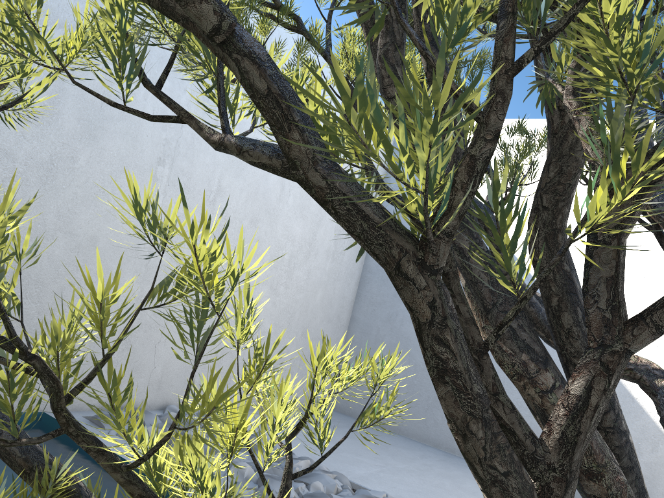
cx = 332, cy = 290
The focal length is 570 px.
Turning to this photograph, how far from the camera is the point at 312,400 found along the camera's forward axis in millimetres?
414

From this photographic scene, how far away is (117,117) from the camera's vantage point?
3.05 meters

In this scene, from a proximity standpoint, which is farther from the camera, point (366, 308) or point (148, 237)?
point (366, 308)

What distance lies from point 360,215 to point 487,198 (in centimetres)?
108

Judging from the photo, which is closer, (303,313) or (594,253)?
(594,253)

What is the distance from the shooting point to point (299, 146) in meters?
0.21

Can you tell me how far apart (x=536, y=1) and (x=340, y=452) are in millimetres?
3552

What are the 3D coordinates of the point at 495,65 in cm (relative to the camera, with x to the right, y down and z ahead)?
(6, -8, 20)

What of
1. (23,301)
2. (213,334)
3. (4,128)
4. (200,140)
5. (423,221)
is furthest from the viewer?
(213,334)

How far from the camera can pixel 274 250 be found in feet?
13.9

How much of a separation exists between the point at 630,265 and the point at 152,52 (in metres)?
3.41

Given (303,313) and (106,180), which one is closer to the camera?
(106,180)

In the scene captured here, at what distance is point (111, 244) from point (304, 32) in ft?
7.99

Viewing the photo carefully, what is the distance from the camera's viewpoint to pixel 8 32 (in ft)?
0.82

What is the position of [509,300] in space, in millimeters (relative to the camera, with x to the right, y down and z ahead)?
(156, 9, 503)

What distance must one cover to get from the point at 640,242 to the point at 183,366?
326 cm

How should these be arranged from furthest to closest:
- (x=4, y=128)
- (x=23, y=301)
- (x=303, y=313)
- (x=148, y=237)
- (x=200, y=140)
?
(x=303, y=313), (x=200, y=140), (x=23, y=301), (x=4, y=128), (x=148, y=237)

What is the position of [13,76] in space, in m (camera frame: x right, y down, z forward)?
(-0.25, -0.17, 0.45)

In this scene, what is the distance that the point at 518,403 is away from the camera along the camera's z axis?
432 centimetres

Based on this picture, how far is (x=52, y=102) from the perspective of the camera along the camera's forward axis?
2.77m

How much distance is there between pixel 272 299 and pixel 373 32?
163 inches

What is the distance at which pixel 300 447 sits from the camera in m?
3.57

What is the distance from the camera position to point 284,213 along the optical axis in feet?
14.0
